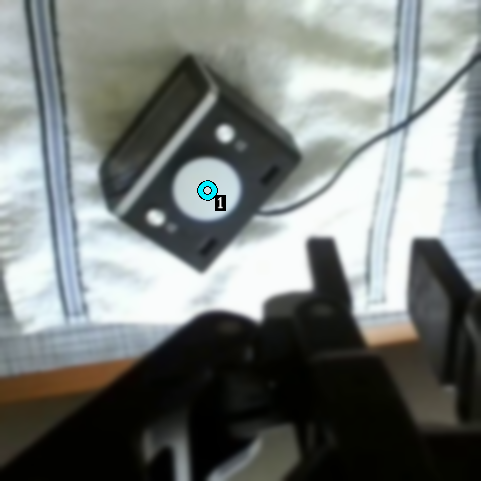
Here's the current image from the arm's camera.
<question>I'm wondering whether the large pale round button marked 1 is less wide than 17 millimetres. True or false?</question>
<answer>False</answer>
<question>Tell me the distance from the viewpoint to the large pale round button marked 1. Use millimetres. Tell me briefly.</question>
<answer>I'd say 387 millimetres.</answer>
